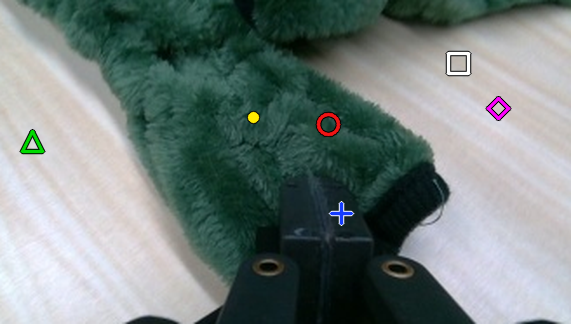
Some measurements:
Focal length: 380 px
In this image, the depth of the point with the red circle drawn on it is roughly 96 mm.
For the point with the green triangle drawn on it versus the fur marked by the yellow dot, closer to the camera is the fur marked by the yellow dot.
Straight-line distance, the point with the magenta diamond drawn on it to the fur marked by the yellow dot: 90 mm.
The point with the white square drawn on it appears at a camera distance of 142 mm.
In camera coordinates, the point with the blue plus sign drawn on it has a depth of 78 mm.
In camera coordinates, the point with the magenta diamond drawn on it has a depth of 134 mm.
